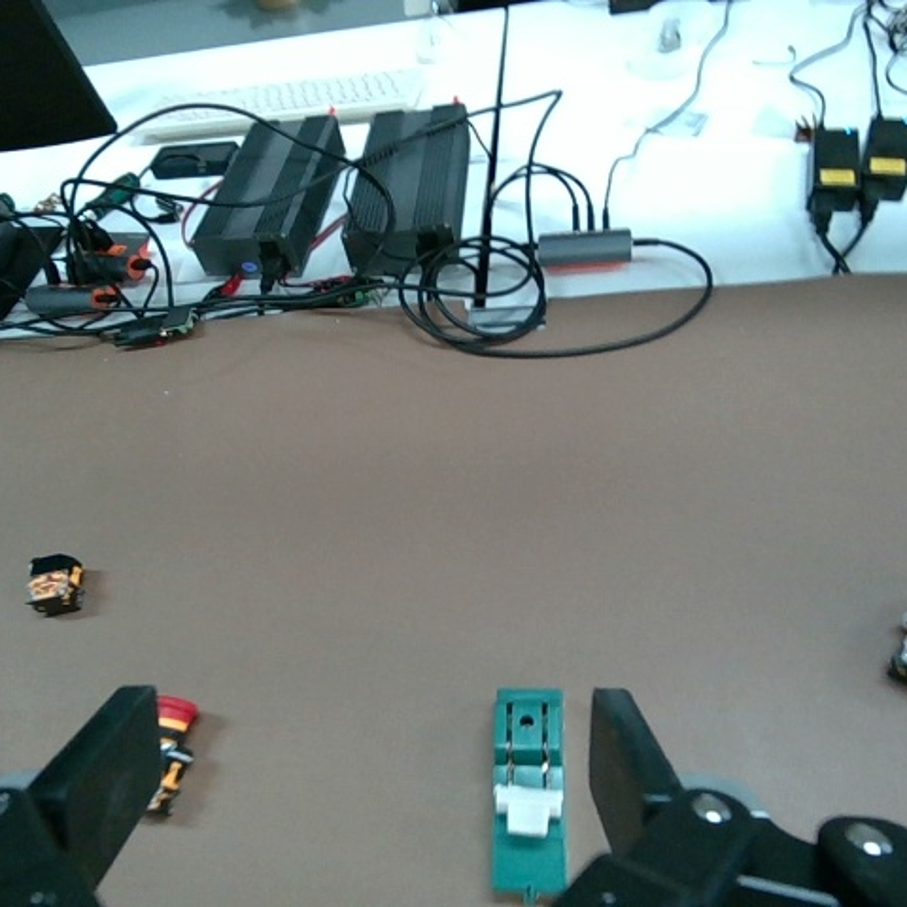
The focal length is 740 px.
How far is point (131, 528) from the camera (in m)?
0.66
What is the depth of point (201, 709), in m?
0.54
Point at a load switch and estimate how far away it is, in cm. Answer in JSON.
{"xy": [535, 787], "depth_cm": 43.9}
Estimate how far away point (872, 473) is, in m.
0.56
